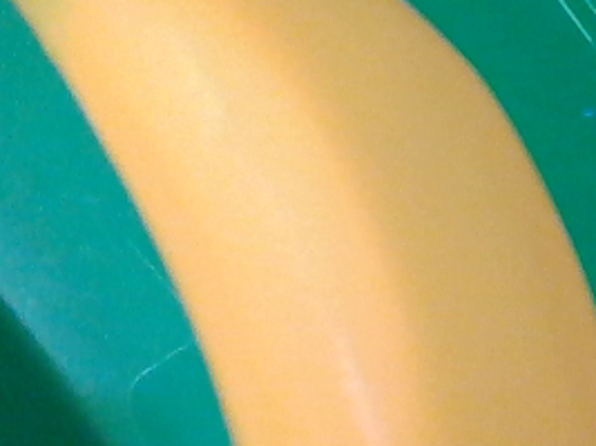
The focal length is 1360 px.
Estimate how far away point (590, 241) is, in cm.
42.0
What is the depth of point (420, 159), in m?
0.123
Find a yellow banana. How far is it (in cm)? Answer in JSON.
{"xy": [335, 188], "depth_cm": 11.8}
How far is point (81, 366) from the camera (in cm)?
42.9
